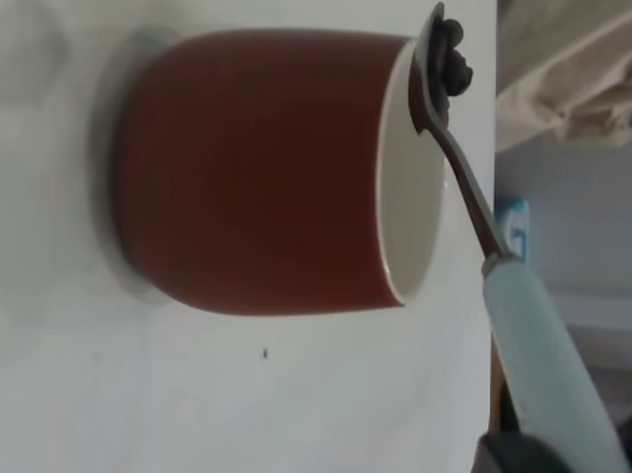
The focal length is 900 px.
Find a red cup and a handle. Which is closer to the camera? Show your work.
Red cup: at (280, 185), depth ≈ 25.7 cm
Handle: at (566, 426), depth ≈ 11.6 cm
Depths: 11.6 < 25.7
Answer: handle
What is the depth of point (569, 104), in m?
1.007
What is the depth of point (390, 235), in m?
0.273
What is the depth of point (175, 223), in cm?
27.3
